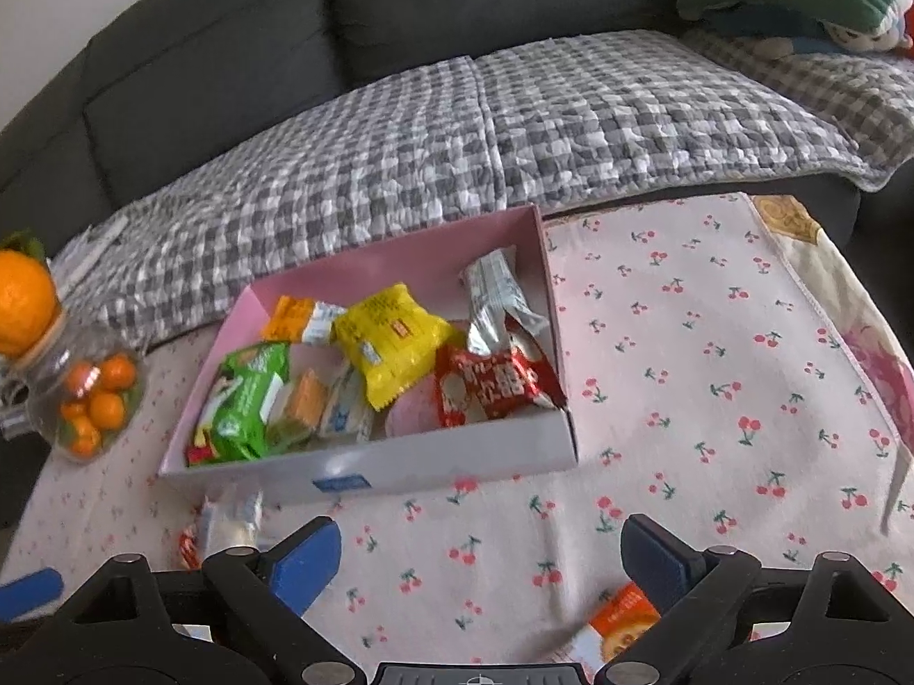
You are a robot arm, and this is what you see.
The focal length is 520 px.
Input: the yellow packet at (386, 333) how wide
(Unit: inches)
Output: 2.0
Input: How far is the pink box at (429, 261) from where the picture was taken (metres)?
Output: 0.385
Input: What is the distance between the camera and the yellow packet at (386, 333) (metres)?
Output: 0.292
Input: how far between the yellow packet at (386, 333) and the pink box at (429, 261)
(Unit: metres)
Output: 0.115
